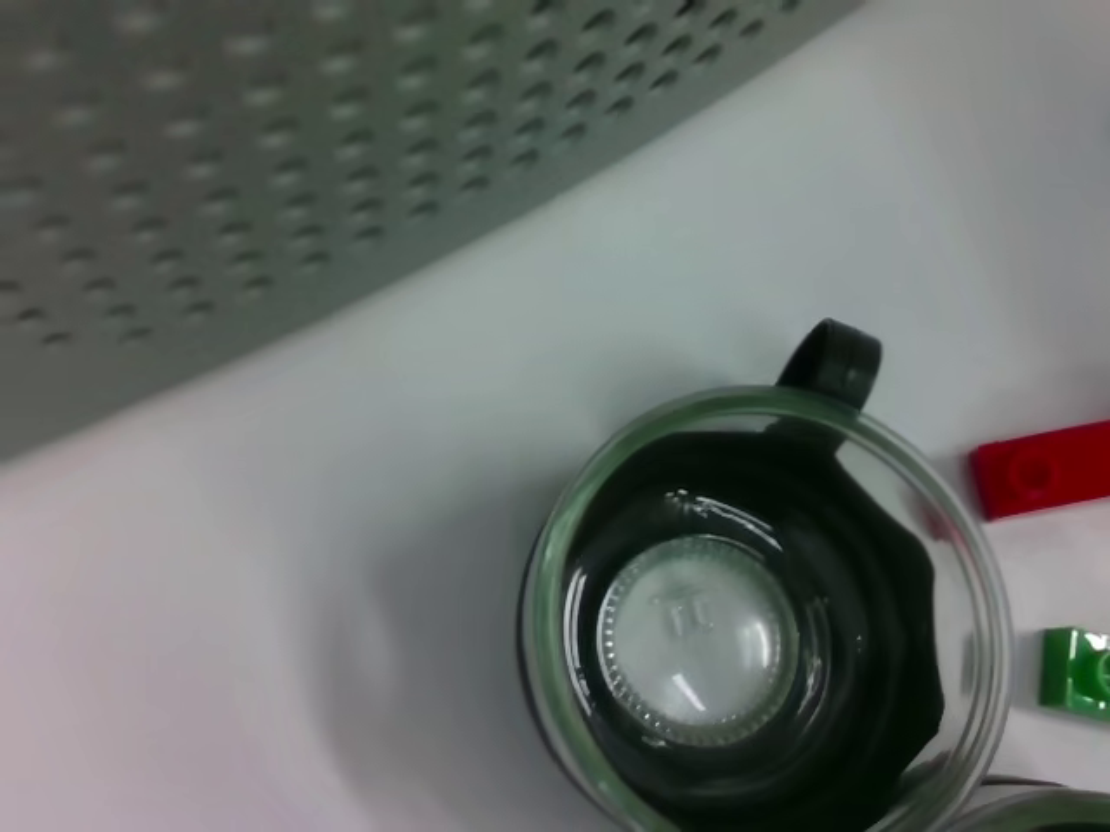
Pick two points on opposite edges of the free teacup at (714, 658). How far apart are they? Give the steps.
Physical size ≈ 7.7 cm
Opposite edges: (548, 745), (975, 524)
Size in pixels = √((975 − 548)² + (745 − 524)²) = 481 px
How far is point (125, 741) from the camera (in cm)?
19.1
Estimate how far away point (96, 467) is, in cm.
20.2
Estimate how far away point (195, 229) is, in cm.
15.6
